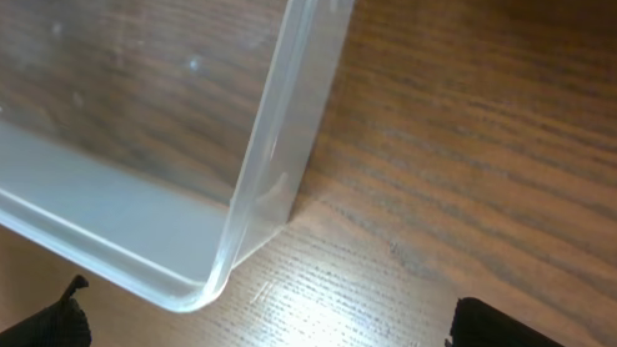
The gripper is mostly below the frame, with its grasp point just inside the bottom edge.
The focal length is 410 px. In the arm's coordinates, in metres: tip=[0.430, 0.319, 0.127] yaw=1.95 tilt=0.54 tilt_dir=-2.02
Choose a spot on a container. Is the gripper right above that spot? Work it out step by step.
Container: pixel (101, 105)
Where the gripper would land: (361, 240)
Gap right in the picture ≈ -0.178 m
Gap up in the picture ≈ 0.082 m
Picture right, in the arm's axes = (cos(yaw), sin(yaw)) = (cos(1.95), sin(1.95)) = (-0.370, 0.929)
Picture up, in the arm's axes = (-sin(yaw), cos(yaw)) = (-0.929, -0.370)
Move = gap right × picture right + gap up × picture up = -0.178 × (-0.370, 0.929) + 0.082 × (-0.929, -0.370) = (-0.010, -0.196) m
Goal = tip + move = (0.430, 0.319) + (-0.010, -0.196) = (0.420, 0.123) m
Length of the move = √((-0.010)² + (-0.196)²) = 0.196 m
Lined up (within 0.02 m)? 0.196 ≥ 0.02, so no
